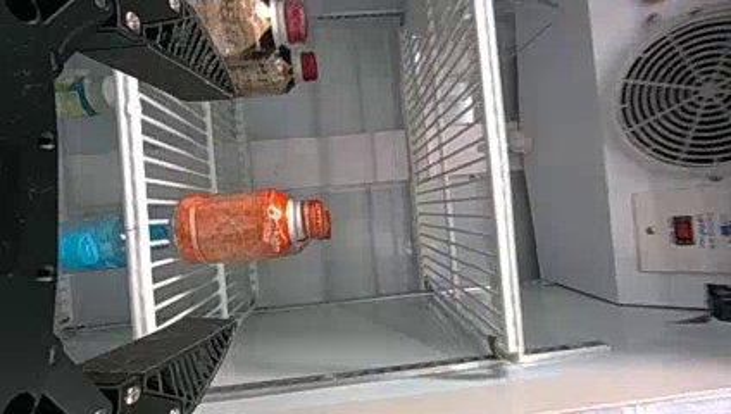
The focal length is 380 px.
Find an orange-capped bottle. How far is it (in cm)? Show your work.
Position in the image: (257, 226)
Endpoints: (175, 231), (330, 219)
Size in pixels = √((330 − 175)² + (231 − 219)²) = 155 px
Real size ≈ 13.6 cm
Depth = focal length × real size / size in pixels = 380 × 13.6 / 155 = 33.3 cm
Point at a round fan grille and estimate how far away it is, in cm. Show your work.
Position in the image: (673, 95)
Endpoints: (674, 26), (674, 164)
Size in pixels = 164 − 26 = 138 px
Real size ≈ 15.3 cm
Depth = focal length × real size / size in pixels = 380 × 15.3 / 138 = 42.1 cm
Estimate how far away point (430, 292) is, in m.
0.596
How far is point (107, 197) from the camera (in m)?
0.588
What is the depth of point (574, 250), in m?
0.531
